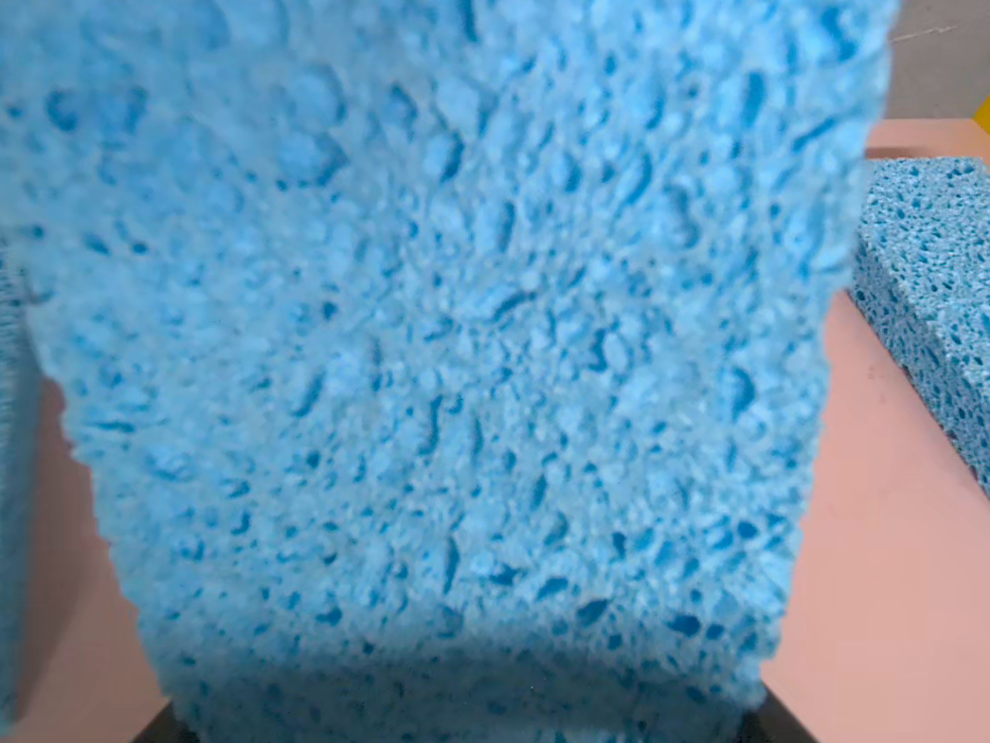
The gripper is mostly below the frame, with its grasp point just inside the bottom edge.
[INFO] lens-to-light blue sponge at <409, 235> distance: 2 in
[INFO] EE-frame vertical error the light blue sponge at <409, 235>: 3 in up
